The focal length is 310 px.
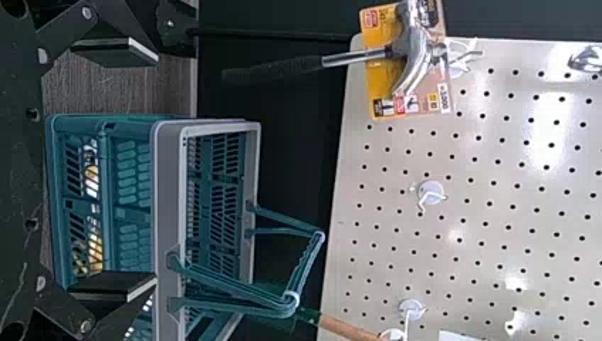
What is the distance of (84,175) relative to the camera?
31.4 centimetres

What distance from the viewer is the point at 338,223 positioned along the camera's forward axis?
0.472 m

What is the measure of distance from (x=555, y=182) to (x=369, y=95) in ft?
0.924

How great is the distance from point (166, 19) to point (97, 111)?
0.178m

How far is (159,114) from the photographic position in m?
0.466

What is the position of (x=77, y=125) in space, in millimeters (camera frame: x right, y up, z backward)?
(-219, 43, -297)

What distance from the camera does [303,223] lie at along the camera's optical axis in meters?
0.438

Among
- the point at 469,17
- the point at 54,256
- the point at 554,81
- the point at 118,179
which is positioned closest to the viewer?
the point at 118,179

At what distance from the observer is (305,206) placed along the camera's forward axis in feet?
1.674

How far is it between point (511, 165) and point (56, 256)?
1.841 ft

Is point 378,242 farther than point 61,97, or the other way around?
point 378,242

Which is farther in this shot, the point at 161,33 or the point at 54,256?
the point at 161,33

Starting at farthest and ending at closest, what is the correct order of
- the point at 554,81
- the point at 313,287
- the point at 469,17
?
1. the point at 313,287
2. the point at 469,17
3. the point at 554,81

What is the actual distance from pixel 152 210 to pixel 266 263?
0.306 metres

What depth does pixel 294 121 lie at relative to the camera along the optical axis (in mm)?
494

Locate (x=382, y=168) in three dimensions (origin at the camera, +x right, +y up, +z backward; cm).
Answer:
(11.9, 0.2, -45.1)

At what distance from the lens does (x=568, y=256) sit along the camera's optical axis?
1.339ft

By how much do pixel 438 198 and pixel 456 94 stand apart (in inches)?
5.66

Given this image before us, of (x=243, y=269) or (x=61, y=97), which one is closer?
(x=61, y=97)

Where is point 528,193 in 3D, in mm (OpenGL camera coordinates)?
(305, -33, -408)

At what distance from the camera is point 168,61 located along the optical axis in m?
0.471

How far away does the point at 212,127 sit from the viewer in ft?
1.024

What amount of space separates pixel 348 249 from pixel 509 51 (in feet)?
1.134
